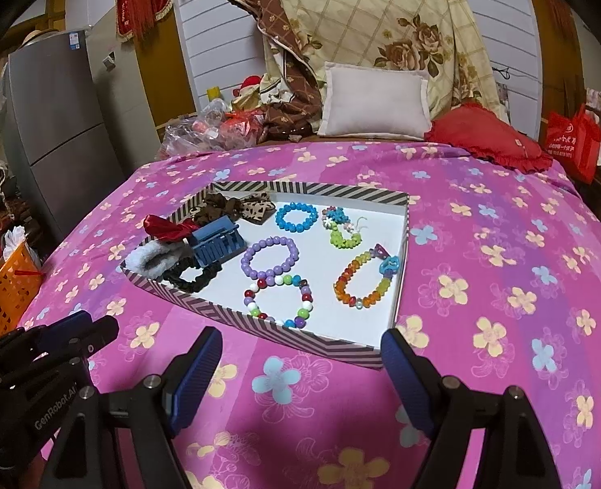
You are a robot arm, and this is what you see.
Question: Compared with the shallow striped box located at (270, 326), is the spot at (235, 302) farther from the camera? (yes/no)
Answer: Yes.

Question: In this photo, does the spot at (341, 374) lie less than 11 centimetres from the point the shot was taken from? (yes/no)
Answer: No.

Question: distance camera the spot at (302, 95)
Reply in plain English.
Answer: 82.8 centimetres from the camera.

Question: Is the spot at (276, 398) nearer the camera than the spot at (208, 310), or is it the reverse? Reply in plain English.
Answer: The spot at (276, 398), I think.

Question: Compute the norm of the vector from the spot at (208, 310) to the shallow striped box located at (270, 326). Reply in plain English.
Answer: It comes to 6.9 centimetres.

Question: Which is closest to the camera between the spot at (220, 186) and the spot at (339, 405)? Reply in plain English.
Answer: The spot at (339, 405) is nearer the lens.

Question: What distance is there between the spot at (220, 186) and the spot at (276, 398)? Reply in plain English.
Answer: approx 36.2 centimetres

